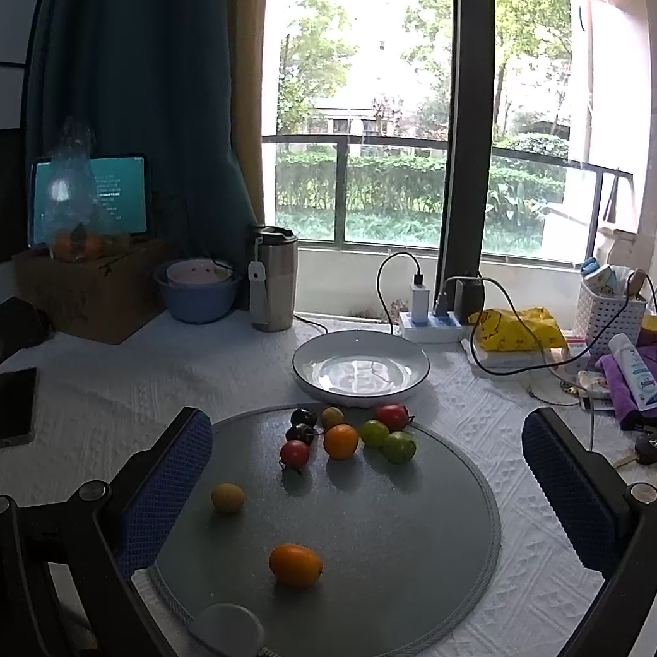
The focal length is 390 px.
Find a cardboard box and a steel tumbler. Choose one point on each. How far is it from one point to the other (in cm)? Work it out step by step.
Cardboard box: at (86, 283), depth ≈ 48.1 cm
Steel tumbler: at (272, 278), depth ≈ 59.3 cm
Gap across the image ≈ 28.1 cm
Depth gap = 59.3 − 48.1 = 11.2 cm
Distance = √(gap across the image² + depth gap²) = √(28.1² + 11.2²) = 30.2 cm
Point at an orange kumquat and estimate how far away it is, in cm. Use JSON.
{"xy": [295, 564], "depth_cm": 21.4}
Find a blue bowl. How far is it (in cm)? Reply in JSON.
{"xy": [195, 293], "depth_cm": 57.8}
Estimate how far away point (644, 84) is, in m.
1.454
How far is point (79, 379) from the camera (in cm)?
42.0
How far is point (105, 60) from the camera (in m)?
0.514
